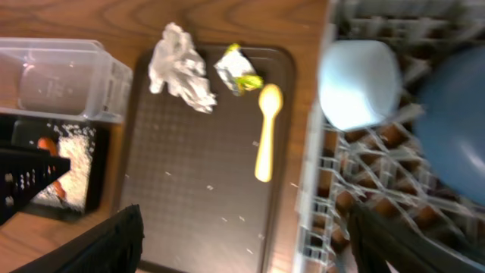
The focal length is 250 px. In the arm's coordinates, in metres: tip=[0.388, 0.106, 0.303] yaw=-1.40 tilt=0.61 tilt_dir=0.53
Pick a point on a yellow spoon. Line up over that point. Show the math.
Yellow spoon: pixel (270, 95)
Spot straight below the gripper: (287, 183)
Offset right in the image ≈ -0.024 m
Offset up in the image ≈ 0.142 m
Image right, in the arm's axes = (cos(yaw), sin(yaw)) = (cos(-1.40), sin(-1.40)) = (0.170, -0.985)
Image up, in the arm's axes = (-sin(yaw), cos(yaw)) = (0.985, 0.170)
Move = offset right * image right + offset up * image up = -0.024 * (0.170, -0.985) + 0.142 * (0.985, 0.170) = (0.136, 0.048) m
New position = tip + move = (0.388, 0.106) + (0.136, 0.048) = (0.524, 0.154) m
Length of the move = sqrt(0.136^2 + 0.048^2) = 0.144 m
Lined up already (within 0.02 m)? 0.144 >= 0.02, so no
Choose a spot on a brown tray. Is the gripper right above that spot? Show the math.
Brown tray: pixel (208, 205)
Spot straight below the gripper: (287, 183)
Offset right in the image ≈ -0.133 m
Offset up in the image ≈ -0.039 m
Image right, in the arm's axes = (cos(yaw), sin(yaw)) = (cos(-1.40), sin(-1.40)) = (0.170, -0.985)
Image up, in the arm's axes = (-sin(yaw), cos(yaw)) = (0.985, 0.170)
Move = offset right * image right + offset up * image up = -0.133 * (0.170, -0.985) + (-0.039) * (0.985, 0.170) = (-0.061, 0.124) m
New position = tip + move = (0.388, 0.106) + (-0.061, 0.124) = (0.327, 0.230) m
Length of the move = sqrt((-0.061)^2 + 0.124^2) = 0.138 m
Lined up (within 0.02 m)? 0.138 >= 0.02, so no
